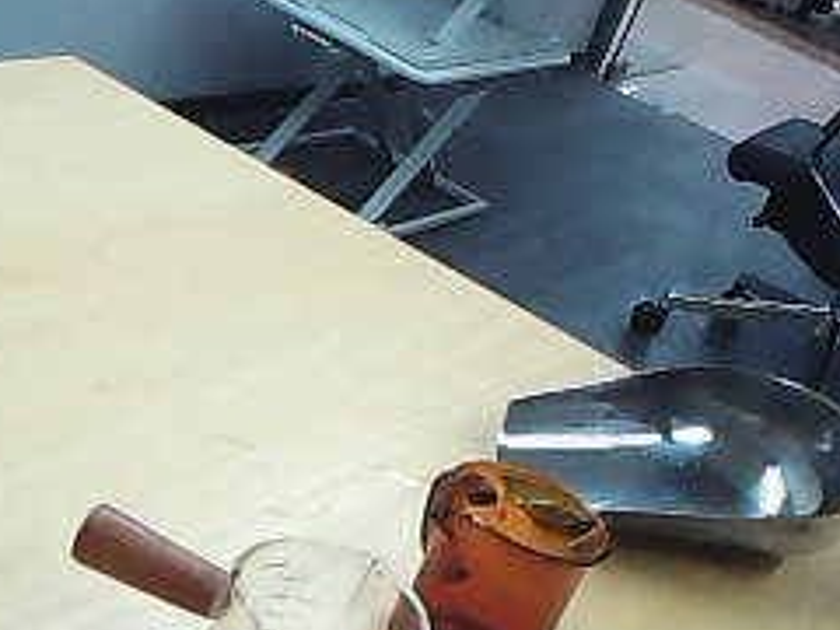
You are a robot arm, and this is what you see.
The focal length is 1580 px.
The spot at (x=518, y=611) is 4 centimetres above the table.
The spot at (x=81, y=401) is 0 centimetres above the table.
